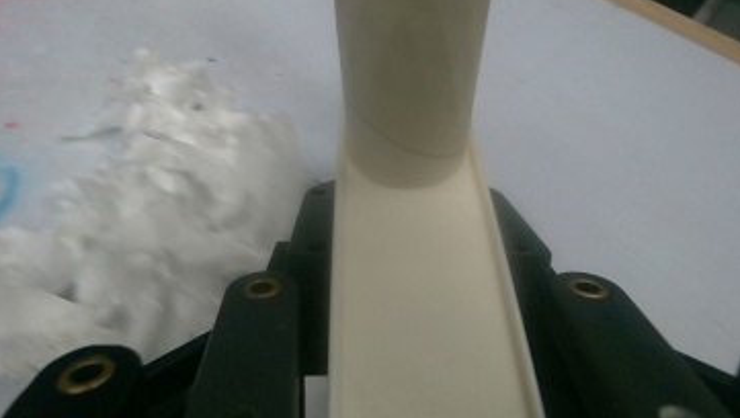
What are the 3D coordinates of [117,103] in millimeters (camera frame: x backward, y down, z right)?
(-179, -43, -103)

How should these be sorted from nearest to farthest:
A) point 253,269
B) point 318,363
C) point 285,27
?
point 318,363
point 253,269
point 285,27

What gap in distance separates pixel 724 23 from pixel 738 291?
1.478 metres

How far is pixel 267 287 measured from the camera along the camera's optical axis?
0.245ft

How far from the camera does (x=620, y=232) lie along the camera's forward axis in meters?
0.185

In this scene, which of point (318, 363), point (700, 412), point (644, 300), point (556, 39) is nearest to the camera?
point (700, 412)

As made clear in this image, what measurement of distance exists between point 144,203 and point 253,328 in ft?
0.361

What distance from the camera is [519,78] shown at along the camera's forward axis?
0.242 metres

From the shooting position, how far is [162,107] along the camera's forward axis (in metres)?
0.179

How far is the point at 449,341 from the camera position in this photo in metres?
0.070

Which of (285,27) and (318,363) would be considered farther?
(285,27)

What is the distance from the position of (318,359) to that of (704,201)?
21.3cm

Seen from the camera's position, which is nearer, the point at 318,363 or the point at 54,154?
the point at 318,363

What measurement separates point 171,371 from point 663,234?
198 mm

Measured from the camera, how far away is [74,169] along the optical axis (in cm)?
15.7

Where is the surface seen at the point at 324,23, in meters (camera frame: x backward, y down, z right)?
(-0.243, -0.102, -0.025)

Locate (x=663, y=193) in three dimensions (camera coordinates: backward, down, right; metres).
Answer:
(-0.206, -0.007, 0.135)

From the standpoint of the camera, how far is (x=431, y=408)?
63mm

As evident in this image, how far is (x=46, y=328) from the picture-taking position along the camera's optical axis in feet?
0.407

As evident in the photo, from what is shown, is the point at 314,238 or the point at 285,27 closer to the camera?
the point at 314,238

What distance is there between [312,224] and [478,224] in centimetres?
3.3

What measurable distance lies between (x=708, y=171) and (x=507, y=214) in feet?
0.629

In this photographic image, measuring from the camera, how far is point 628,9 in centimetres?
32.3
